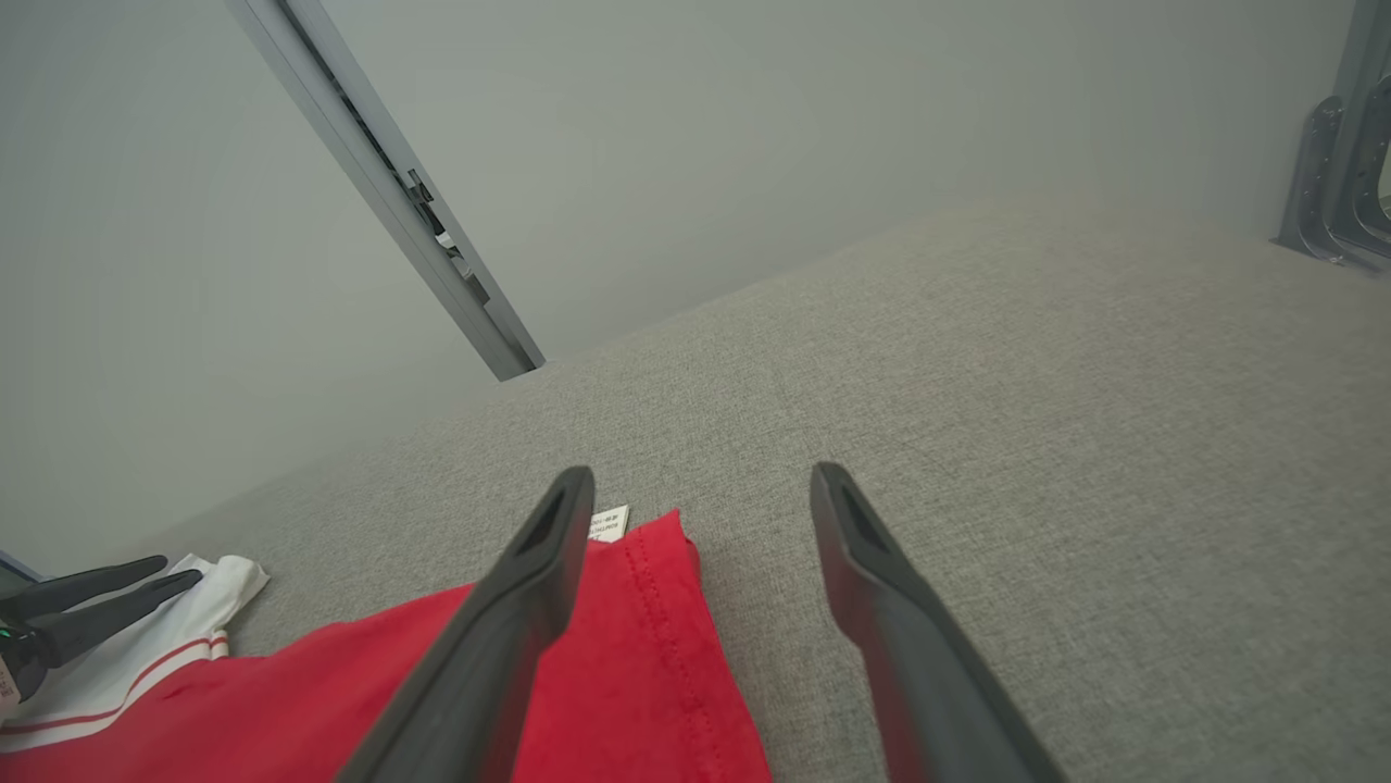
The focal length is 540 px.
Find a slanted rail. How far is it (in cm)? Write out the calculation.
Pixel: (401, 206)
Edges: (363, 197), (418, 159)
Apparent span = √((418 - 363)² + (197 - 159)²) = 67 px
Actual span ≈ 7.3 cm
Distance from the camera = focal length × actual span / apparent span = 540 × 7.3 / 67 = 58.8 cm
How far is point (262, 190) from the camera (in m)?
0.549
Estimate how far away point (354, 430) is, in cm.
71.5
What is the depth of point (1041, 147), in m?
0.564
